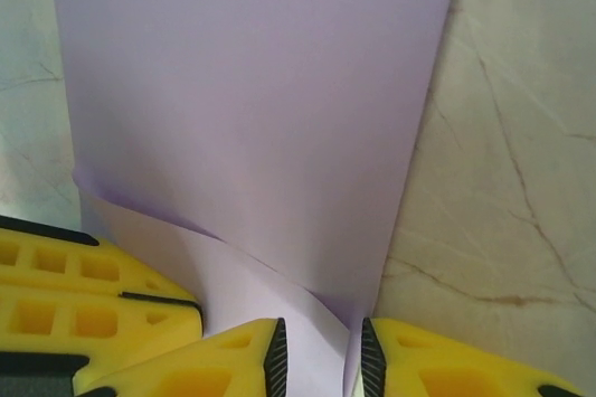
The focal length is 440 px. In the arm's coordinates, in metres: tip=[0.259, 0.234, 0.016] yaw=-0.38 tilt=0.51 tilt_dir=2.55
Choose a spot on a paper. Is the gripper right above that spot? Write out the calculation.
Paper: pixel (248, 47)
Going straight down, the gripper lands at: (339, 320)
Offset right in the image ≈ -0.019 m
Offset up in the image ≈ 0.059 m
Image right, in the arm's axes = (cos(yaw), sin(yaw)) = (cos(-0.38), sin(-0.38)) = (0.929, -0.371)
Image up, in the arm's axes = (-sin(yaw), cos(yaw)) = (0.371, 0.929)
Move = offset right · image right + offset up · image up = -0.019 · (0.929, -0.371) + 0.059 · (0.371, 0.929) = (0.004, 0.062) m
New position = tip + move = (0.259, 0.234) + (0.004, 0.062) = (0.263, 0.296) m
Length of the move = √(0.004² + 0.062²) = 0.062 m
Lined up (within 0.02 m)? 0.062 ≥ 0.02, so no
